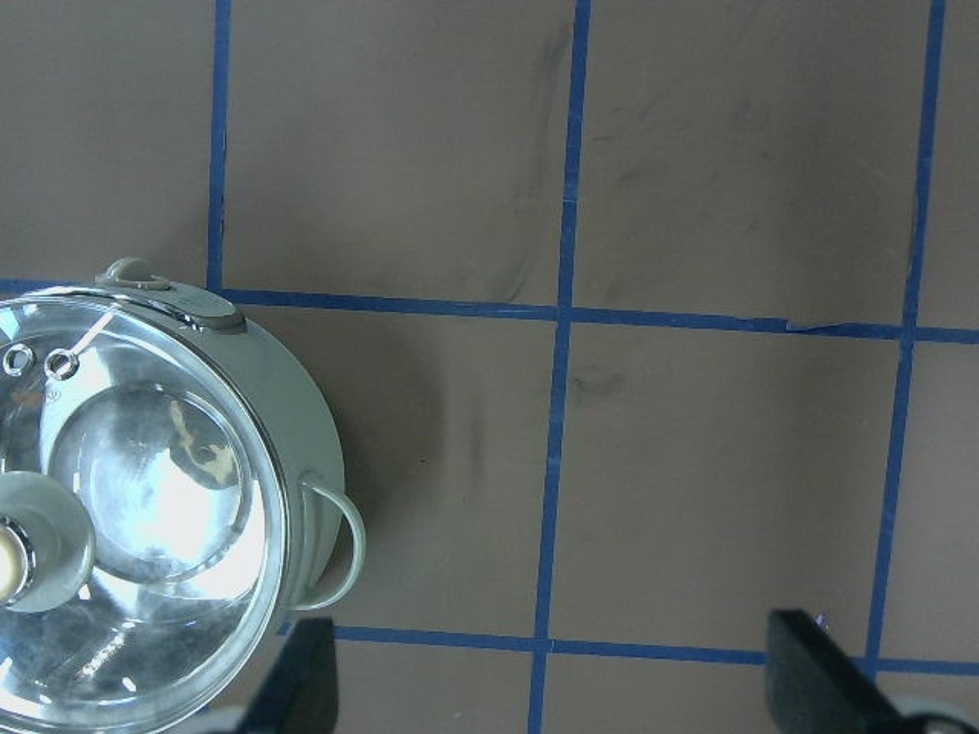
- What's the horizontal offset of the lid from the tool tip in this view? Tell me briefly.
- Best guess: 0.210 meters to the left.
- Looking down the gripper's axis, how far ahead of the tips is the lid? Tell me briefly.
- About 0.256 meters.
